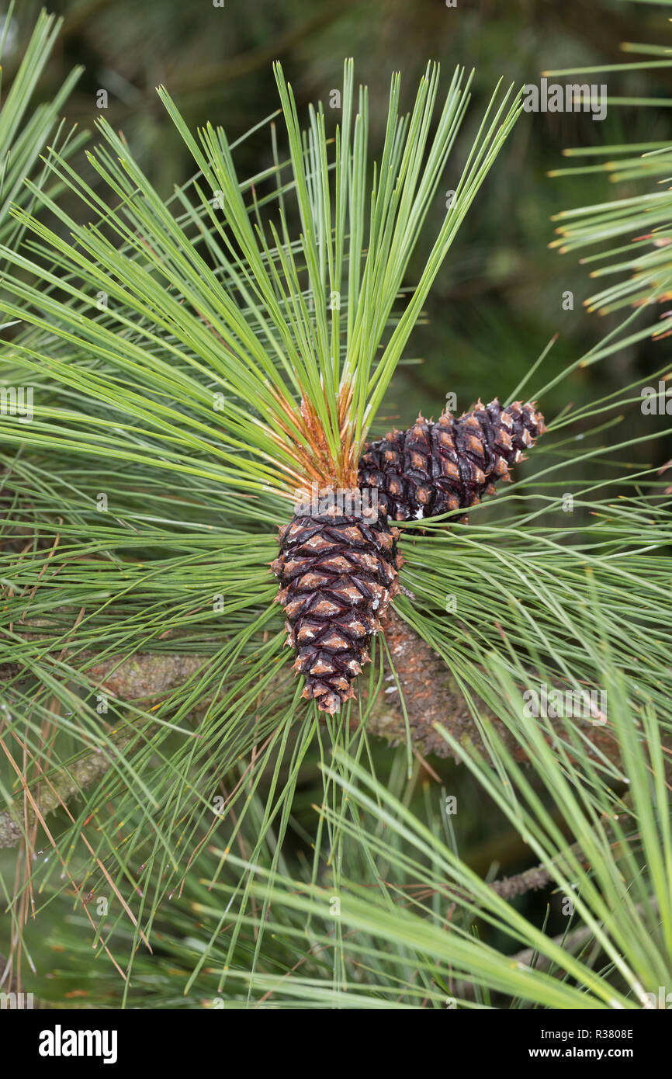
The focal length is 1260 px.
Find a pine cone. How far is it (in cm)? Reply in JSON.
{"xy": [336, 592], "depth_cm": 48.6}
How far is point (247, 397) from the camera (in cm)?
48.3
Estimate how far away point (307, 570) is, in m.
0.490
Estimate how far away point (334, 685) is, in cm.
49.1
